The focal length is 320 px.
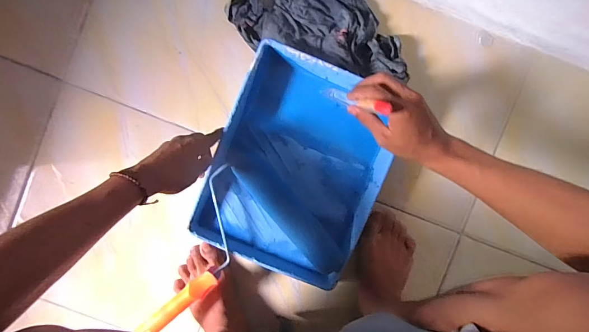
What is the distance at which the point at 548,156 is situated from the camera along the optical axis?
1.877ft

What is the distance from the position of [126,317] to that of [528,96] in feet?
2.745

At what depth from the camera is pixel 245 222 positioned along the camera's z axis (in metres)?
0.562

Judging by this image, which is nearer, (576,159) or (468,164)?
(468,164)

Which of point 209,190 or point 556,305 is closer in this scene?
point 556,305

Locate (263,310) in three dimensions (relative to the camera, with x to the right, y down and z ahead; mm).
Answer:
(-57, 262, 589)

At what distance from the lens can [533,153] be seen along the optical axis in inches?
22.71

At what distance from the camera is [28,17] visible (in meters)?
0.608

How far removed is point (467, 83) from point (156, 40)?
0.570 metres

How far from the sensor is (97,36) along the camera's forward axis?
0.571 meters

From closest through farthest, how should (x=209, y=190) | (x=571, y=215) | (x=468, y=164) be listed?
(x=571, y=215), (x=468, y=164), (x=209, y=190)

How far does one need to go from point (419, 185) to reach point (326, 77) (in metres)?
0.260

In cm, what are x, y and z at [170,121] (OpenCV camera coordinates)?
(-22.5, -8.1, 58.6)

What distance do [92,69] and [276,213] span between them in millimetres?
410

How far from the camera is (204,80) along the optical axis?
579 millimetres

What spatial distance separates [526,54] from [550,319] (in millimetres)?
500

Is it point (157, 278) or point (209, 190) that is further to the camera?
point (157, 278)

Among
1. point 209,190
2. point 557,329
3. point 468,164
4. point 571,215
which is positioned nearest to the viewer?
point 557,329

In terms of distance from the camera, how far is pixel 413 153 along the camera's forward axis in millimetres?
414

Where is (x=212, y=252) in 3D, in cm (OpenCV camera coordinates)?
(-14.7, 15.5, 57.9)

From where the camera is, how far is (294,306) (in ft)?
1.958

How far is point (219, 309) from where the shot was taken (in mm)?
542

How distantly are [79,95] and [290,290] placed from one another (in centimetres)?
51.1
